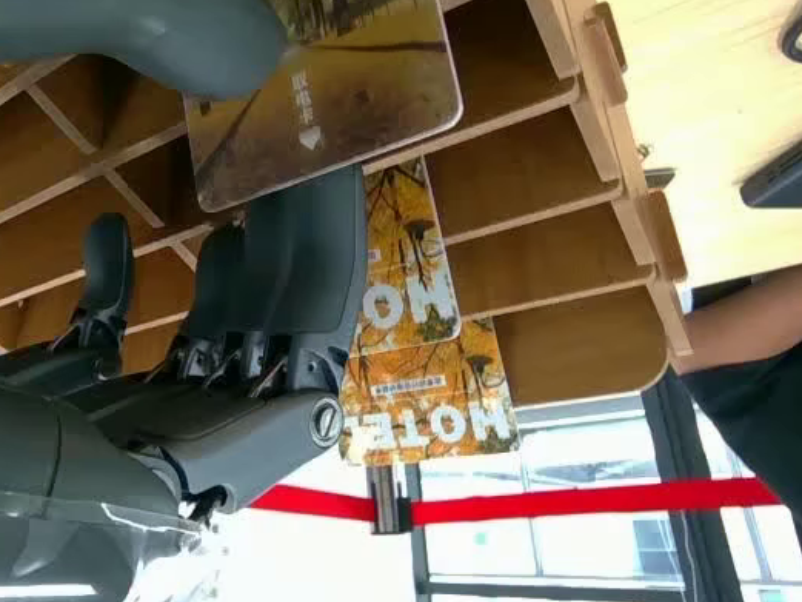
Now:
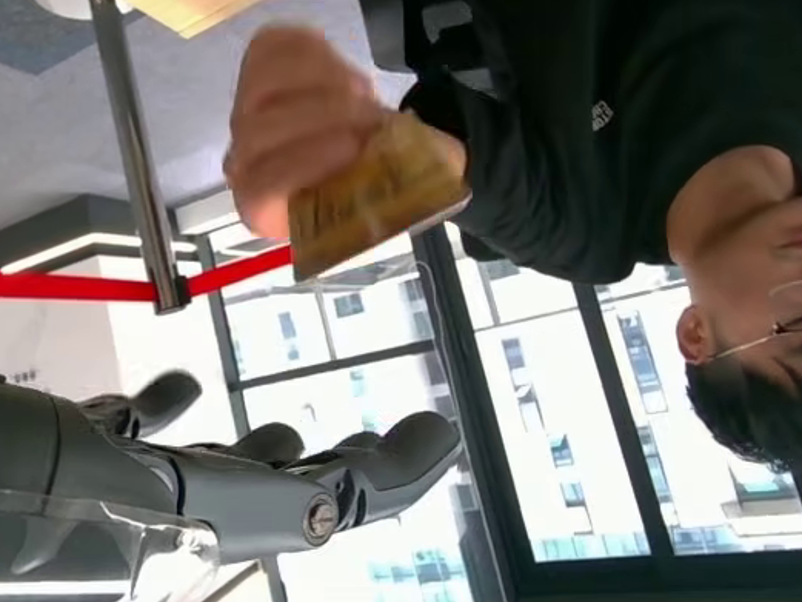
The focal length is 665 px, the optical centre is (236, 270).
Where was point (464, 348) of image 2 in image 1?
out of view
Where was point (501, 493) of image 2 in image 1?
out of view
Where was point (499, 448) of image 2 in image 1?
out of view
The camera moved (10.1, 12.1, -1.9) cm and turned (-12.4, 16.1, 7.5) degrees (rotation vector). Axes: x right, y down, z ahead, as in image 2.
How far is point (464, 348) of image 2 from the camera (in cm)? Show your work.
In image 1: out of view, so can't triangulate
Depth ~ 327.7 cm
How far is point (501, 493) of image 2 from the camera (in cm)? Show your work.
In image 1: out of view, so can't triangulate
Depth ~ 318.6 cm
